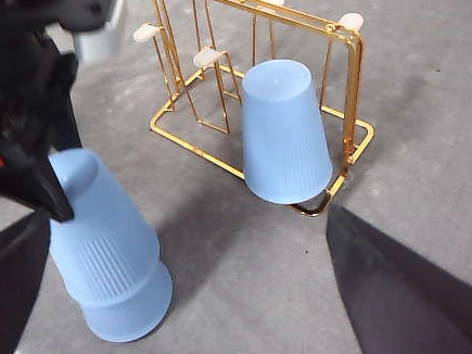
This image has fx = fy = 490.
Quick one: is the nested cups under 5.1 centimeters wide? Nope
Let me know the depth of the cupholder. 43.3 centimeters
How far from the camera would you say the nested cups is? 35.5 centimeters
